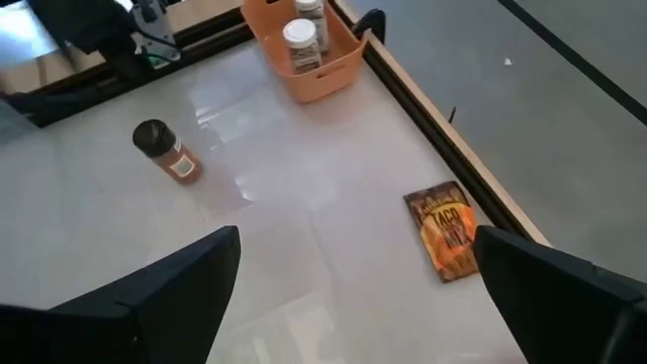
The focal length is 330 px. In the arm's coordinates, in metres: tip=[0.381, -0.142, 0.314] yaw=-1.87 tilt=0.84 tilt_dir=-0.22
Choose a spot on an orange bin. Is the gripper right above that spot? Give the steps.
Orange bin: pixel (326, 81)
Spot straight below the gripper: (360, 318)
Error right in the image: about -0.040 m
Error up in the image: about 0.326 m
Image right, in the arm's axes = (cos(yaw), sin(yaw)) = (cos(-1.87), sin(-1.87)) = (-0.295, -0.956)
Image up, in the arm's axes = (-sin(yaw), cos(yaw)) = (0.956, -0.295)
Move = error right * image right + error up * image up = -0.040 * (-0.295, -0.956) + 0.326 * (0.956, -0.295) = (0.323, -0.058) m
Target = tip + move = (0.381, -0.142) + (0.323, -0.058) = (0.704, -0.200) m
Length of the move = sqrt(0.323^2 + (-0.058)^2) = 0.328 m
Lined up (within 0.02 m)? 0.328 >= 0.02, so no
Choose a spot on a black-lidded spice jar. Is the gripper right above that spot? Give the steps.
Black-lidded spice jar: pixel (165, 150)
Spot straight below the gripper: (360, 318)
Error right in the image: about -0.238 m
Error up in the image: about 0.188 m
Image right, in the arm's axes = (cos(yaw), sin(yaw)) = (cos(-1.87), sin(-1.87)) = (-0.295, -0.956)
Image up, in the arm's axes = (-sin(yaw), cos(yaw)) = (0.956, -0.295)
Move = error right * image right + error up * image up = -0.238 * (-0.295, -0.956) + 0.188 * (0.956, -0.295) = (0.250, 0.172) m
Target = tip + move = (0.381, -0.142) + (0.250, 0.172) = (0.631, 0.030) m
Length of the move = sqrt(0.250^2 + 0.172^2) = 0.303 m
Lined up (within 0.02 m)? 0.303 >= 0.02, so no
